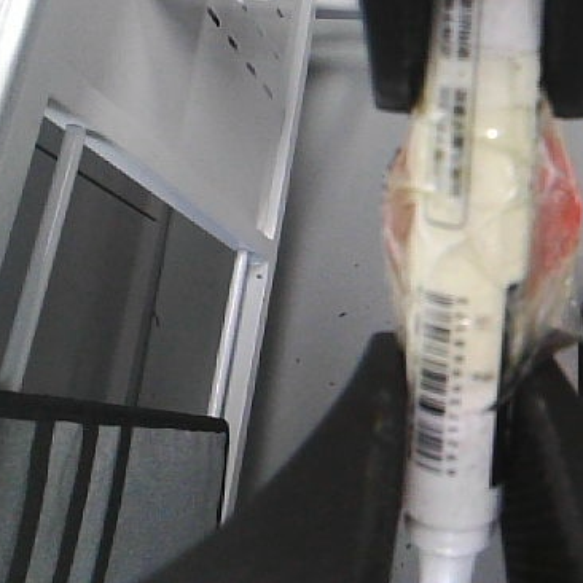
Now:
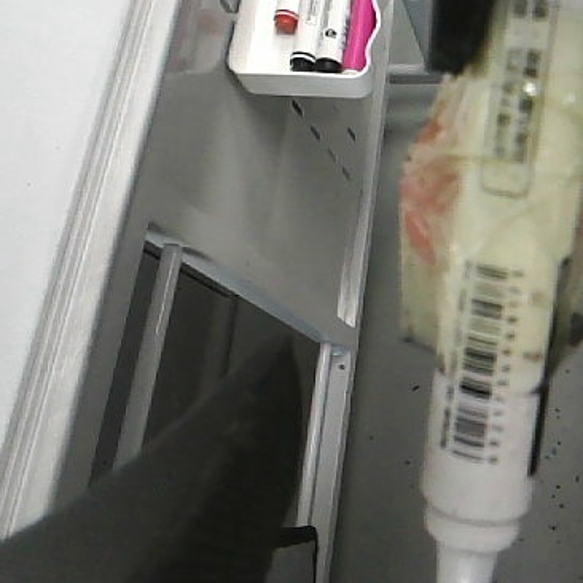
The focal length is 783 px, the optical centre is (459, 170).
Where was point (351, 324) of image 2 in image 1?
[270, 236]
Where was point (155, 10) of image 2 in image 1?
out of view
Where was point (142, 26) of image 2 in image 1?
out of view
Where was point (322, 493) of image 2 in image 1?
[236, 392]
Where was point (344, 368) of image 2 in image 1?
[262, 278]
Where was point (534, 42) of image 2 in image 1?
moved
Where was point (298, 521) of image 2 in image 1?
[210, 415]
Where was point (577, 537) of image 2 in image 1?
hidden
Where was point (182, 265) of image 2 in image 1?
[84, 148]
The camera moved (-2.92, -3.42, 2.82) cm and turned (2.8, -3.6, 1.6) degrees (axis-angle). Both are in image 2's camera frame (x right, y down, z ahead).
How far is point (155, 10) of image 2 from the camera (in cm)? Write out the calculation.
Same point in image 1: out of view, so can't triangulate
Depth by eye ≈ 31.2 cm
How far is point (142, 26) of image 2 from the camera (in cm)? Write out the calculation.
Same point in image 1: out of view, so can't triangulate
Depth by eye ≈ 30.7 cm
